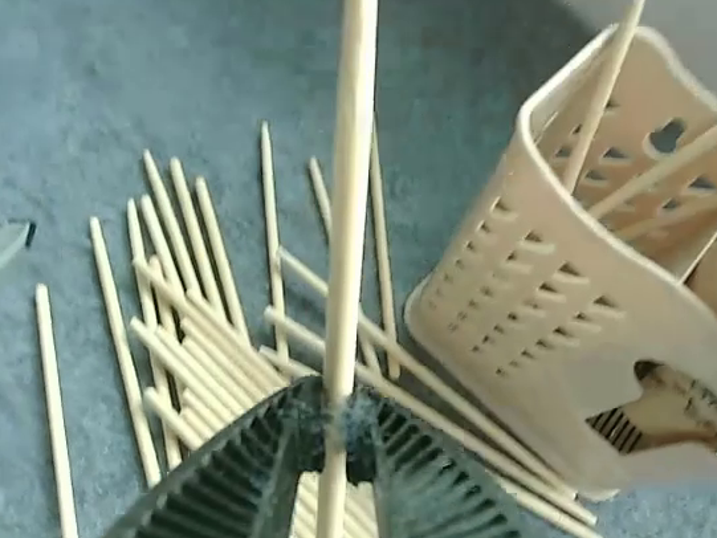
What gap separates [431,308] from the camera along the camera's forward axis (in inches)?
11.56

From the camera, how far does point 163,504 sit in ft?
0.29

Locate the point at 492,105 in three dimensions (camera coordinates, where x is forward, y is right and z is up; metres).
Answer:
(0.398, 0.089, 0.109)

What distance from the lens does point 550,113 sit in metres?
0.21

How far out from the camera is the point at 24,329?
28.6cm

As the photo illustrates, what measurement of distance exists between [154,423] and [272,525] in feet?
0.69

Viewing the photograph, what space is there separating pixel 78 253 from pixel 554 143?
9.17 inches

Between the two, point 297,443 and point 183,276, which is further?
point 183,276

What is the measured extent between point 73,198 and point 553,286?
24.6 centimetres

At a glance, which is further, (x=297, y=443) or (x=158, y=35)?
(x=158, y=35)

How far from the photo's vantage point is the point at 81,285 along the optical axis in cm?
30.0

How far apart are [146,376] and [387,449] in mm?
213

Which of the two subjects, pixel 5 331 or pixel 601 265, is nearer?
pixel 601 265

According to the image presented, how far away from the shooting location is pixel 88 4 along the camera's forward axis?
1.216 feet

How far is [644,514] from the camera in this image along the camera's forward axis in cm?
30.2

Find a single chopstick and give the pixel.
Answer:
(355,162)

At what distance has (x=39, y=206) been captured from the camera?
312 millimetres

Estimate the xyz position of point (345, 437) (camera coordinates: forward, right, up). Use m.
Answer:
(0.116, -0.003, -0.033)
